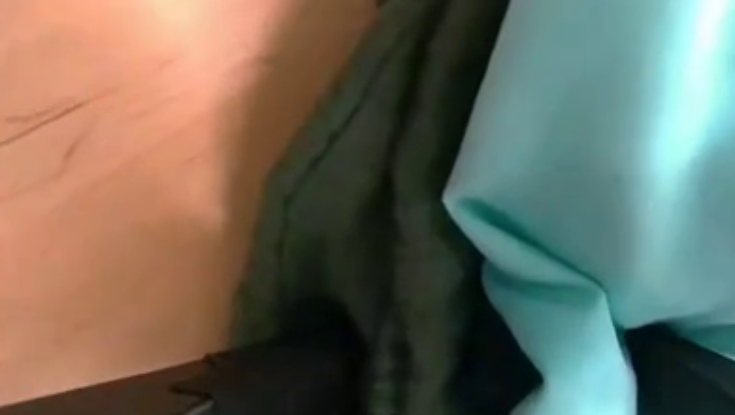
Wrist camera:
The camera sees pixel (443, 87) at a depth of 9.0cm.
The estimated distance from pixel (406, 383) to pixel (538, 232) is 3.1cm.
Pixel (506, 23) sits 8.5cm from the camera.
